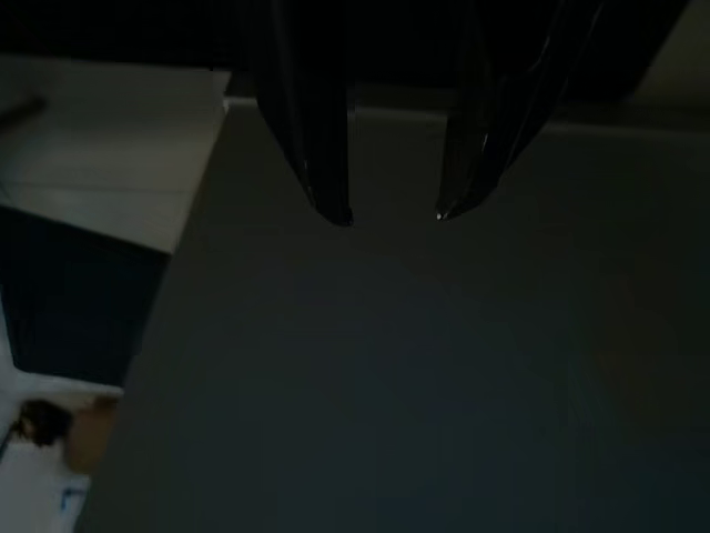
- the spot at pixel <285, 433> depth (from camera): 394 millimetres.
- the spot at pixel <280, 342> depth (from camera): 452 millimetres.
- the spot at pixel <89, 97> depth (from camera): 861 millimetres.
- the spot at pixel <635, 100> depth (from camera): 872 millimetres.
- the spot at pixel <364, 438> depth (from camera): 397 millimetres.
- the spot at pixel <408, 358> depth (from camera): 453 millimetres.
